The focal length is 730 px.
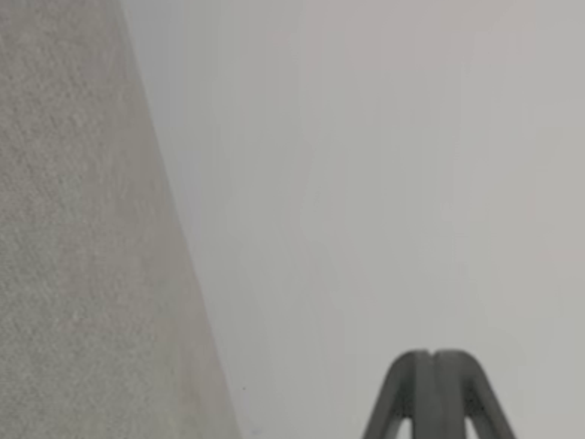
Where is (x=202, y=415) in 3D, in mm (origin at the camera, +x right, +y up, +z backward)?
(-54, -118, -456)

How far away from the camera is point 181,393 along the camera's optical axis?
415mm

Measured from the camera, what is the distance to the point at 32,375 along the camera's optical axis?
270 mm

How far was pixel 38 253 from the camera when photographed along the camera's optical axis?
28.1 centimetres

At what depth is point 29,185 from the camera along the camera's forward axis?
27.9 cm

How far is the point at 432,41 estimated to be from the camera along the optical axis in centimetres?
52.3

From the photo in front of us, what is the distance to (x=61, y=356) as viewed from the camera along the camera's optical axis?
0.953ft

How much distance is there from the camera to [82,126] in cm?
32.8

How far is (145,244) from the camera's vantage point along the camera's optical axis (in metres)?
0.386

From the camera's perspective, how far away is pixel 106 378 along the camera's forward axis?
12.84 inches

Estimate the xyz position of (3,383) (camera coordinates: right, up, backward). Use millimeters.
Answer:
(-92, -53, -254)
